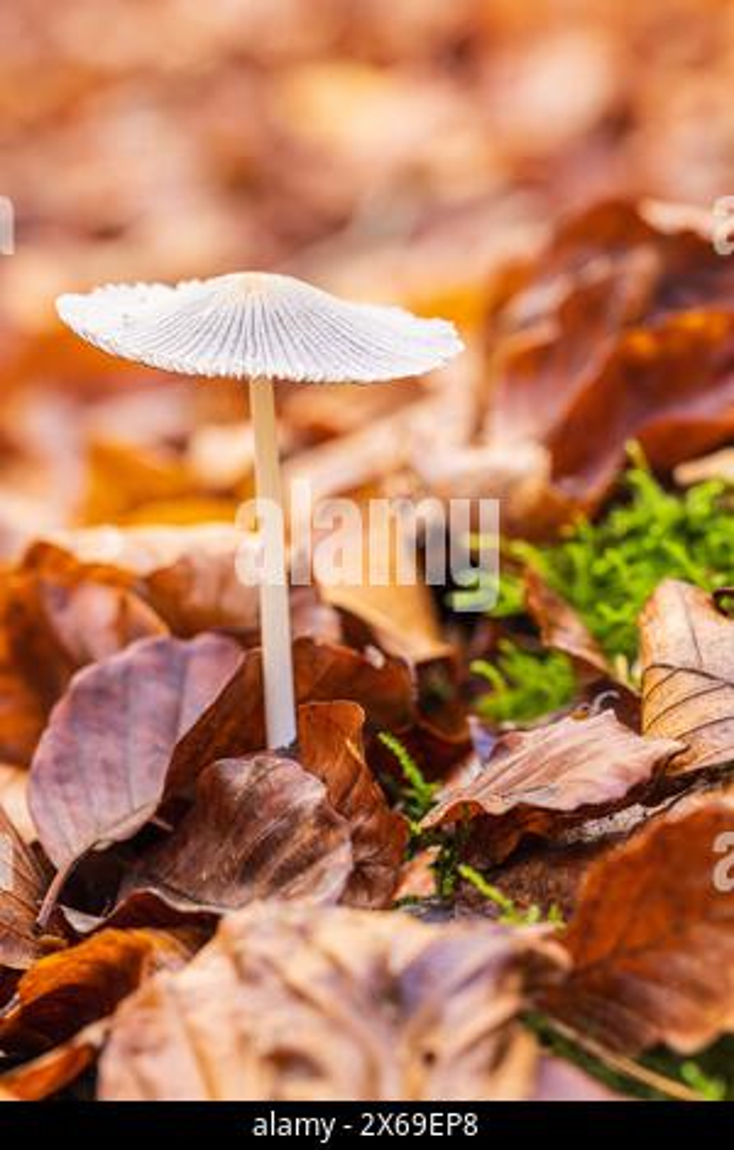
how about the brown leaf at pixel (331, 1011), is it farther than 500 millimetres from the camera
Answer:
No.
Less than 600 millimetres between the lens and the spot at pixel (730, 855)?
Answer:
Yes.
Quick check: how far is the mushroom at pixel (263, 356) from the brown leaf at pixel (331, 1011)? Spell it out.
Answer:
Eighty-four millimetres.
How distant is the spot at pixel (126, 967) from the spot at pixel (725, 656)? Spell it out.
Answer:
Ninety-one millimetres.
